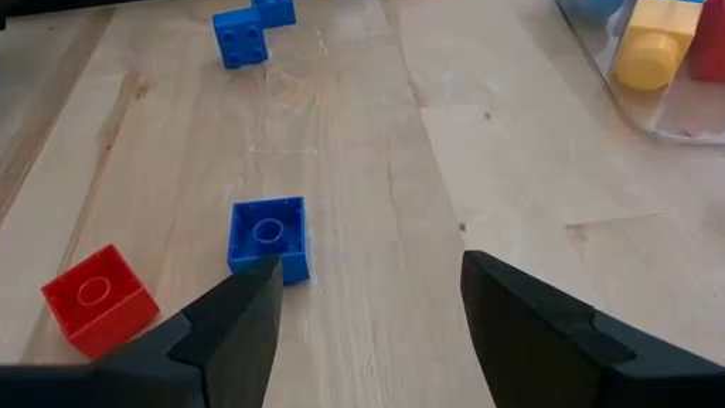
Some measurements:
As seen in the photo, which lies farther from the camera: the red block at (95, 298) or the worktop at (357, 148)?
worktop

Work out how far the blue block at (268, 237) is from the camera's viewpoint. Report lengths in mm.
200

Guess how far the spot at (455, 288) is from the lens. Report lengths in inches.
7.7

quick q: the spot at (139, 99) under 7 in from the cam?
no

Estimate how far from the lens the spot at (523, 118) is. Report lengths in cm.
26.9

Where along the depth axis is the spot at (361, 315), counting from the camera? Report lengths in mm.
190

